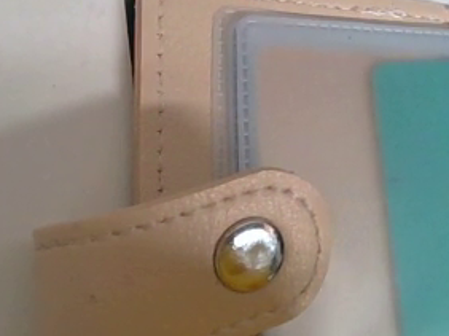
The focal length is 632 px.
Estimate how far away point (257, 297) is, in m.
0.081
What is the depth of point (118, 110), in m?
0.096
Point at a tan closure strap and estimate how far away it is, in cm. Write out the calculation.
Location: (136, 262)
Opposite edges: (36, 320), (329, 243)
Apparent size = √((329 - 36)² + (320 - 243)²) = 303 px
Physical size ≈ 3.8 cm
Depth = focal length × physical size / apparent size = 632 × 3.8 / 303 = 7.9 cm
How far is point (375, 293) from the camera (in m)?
0.103
